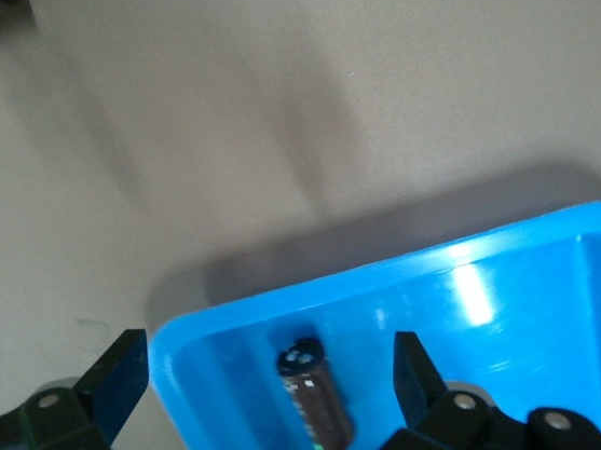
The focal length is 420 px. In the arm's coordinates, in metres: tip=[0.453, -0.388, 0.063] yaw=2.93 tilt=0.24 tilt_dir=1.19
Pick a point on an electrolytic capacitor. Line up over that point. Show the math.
Electrolytic capacitor: pixel (301, 364)
Spot straight below the gripper: (278, 296)
Offset right in the picture ≈ 0.011 m
Offset up in the picture ≈ -0.049 m
Picture right, in the arm's axes = (cos(yaw), sin(yaw)) = (cos(2.93), sin(2.93)) = (-0.978, 0.210)
Picture up, in the arm's axes = (-sin(yaw), cos(yaw)) = (-0.210, -0.978)
Move = offset right * picture right + offset up * picture up = 0.011 * (-0.978, 0.210) + (-0.049) * (-0.210, -0.978) = (0.000, 0.050) m
Target = tip + move = (0.453, -0.388) + (0.000, 0.050) = (0.453, -0.338) m
Length of the move = sqrt(0.000^2 + 0.050^2) = 0.050 m
Lined up already (within 0.02 m)? 0.050 >= 0.02, so no
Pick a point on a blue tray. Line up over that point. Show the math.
Blue tray: pixel (522, 309)
Spot straight below the gripper: (278, 296)
Offset right in the picture ≈ 0.135 m
Offset up in the picture ≈ -0.026 m
Picture right, in the arm's axes = (cos(yaw), sin(yaw)) = (cos(2.93), sin(2.93)) = (-0.978, 0.210)
Picture up, in the arm's axes = (-sin(yaw), cos(yaw)) = (-0.210, -0.978)
Move = offset right * picture right + offset up * picture up = 0.135 * (-0.978, 0.210) + (-0.026) * (-0.210, -0.978) = (-0.127, 0.054) m
Target = tip + move = (0.453, -0.388) + (-0.127, 0.054) = (0.326, -0.334) m
Length of the move = sqrt((-0.127)^2 + 0.054^2) = 0.138 m
Lined up already (within 0.02 m)? 0.138 >= 0.02, so no
